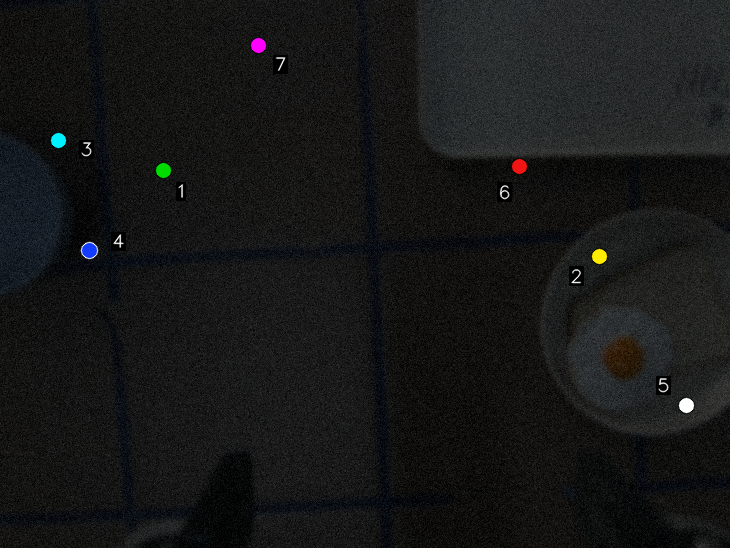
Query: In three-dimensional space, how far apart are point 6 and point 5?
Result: around 26.5 cm
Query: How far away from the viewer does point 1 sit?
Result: around 48.4 cm
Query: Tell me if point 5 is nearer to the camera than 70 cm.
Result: yes
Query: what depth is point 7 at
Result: around 47.8 cm
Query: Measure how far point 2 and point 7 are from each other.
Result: around 36.1 cm
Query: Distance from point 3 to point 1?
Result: around 10.0 cm
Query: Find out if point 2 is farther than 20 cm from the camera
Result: yes
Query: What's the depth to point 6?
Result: around 48.3 cm
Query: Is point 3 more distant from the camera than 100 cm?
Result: no
